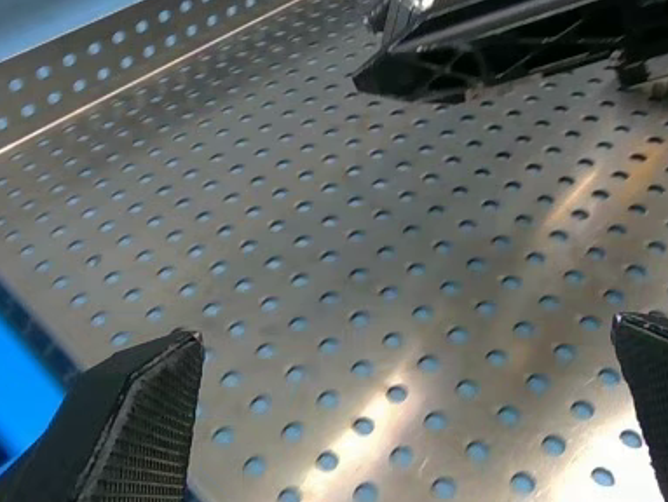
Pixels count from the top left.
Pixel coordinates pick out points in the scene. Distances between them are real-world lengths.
direct distance the spot at pixel (405, 488)–the spot at pixel (327, 33): 28.9 cm
depth reading for the spot at pixel (327, 33): 40.2 cm
the spot at pixel (405, 488) range from camera: 18.8 cm
camera-to-spot at pixel (618, 180) distance: 27.9 cm
